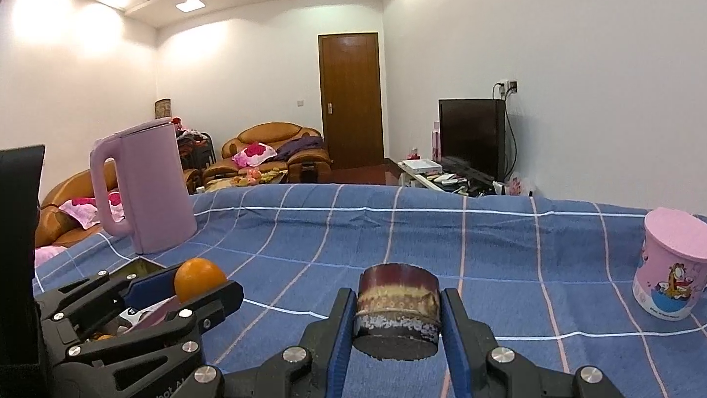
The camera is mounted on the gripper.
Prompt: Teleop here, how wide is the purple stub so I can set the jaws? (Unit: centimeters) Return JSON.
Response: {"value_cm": 3.0}

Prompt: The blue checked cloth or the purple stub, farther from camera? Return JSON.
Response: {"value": "blue checked cloth"}

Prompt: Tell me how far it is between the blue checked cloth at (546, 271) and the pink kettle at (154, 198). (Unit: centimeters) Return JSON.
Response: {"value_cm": 57.5}

